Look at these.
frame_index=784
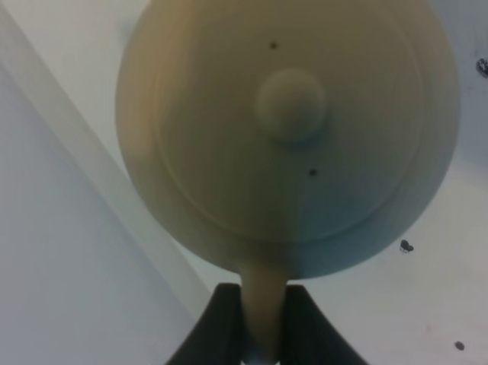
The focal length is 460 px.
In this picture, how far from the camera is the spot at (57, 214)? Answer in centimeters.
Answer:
32.3
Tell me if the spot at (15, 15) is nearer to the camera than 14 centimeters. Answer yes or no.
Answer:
no
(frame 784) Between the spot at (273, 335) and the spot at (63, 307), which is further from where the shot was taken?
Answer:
spot at (63, 307)
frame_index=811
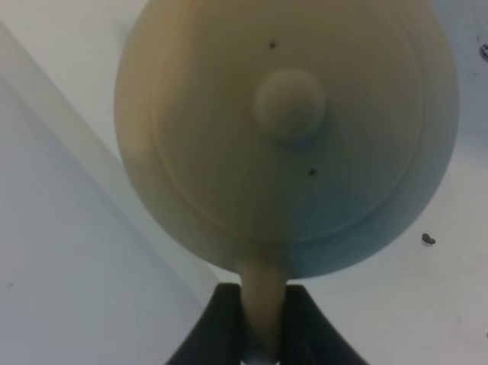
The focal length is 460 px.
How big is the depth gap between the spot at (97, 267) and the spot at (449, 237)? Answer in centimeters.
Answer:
10.3
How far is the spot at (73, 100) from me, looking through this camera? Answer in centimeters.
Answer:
29.7
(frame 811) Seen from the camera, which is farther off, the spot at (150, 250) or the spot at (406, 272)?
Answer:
spot at (150, 250)
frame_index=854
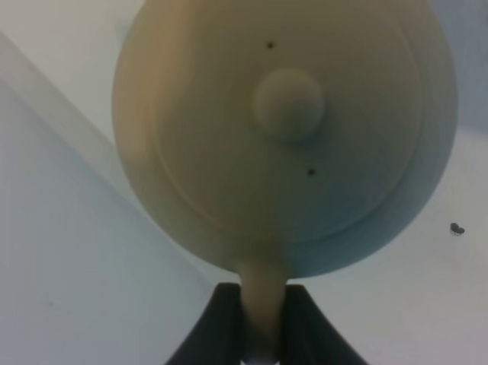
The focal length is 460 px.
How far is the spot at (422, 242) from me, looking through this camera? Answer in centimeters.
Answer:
25.2
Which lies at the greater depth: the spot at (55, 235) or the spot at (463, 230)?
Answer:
spot at (55, 235)
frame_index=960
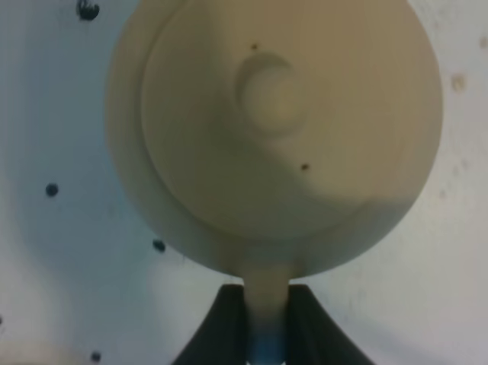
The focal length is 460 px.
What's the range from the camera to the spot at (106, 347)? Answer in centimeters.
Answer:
24.3
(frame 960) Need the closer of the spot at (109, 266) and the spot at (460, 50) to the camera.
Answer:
spot at (460, 50)
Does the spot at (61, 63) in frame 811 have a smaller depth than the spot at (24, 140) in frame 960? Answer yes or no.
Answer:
no
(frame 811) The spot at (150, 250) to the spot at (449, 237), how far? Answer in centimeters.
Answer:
20.7
